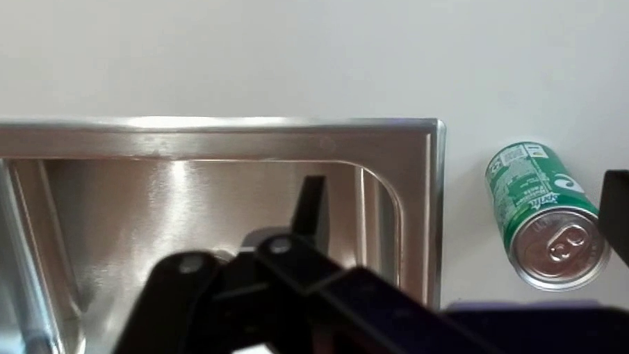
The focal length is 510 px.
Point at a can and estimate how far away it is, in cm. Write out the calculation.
Pixel: (545, 209)
Endpoints: (499, 230), (589, 201)
Span in pixels = √((589 − 499)² + (230 − 201)²) = 95 px
Real span ≈ 5.2 cm
Distance from the camera = focal length × real span ÷ span in pixels = 510 × 5.2 ÷ 95 = 27.9 cm
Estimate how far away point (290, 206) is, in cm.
51.6
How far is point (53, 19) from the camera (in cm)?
36.6
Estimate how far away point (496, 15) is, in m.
0.34
